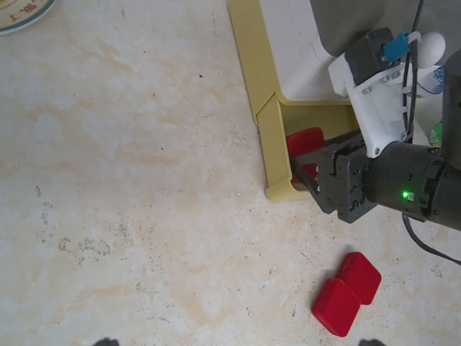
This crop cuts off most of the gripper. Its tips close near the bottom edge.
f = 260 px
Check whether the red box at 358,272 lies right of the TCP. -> Yes.
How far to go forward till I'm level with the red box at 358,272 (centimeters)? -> Close to 21.8 cm.
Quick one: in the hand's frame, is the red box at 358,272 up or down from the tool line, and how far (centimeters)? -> Shift 16.2 cm down.
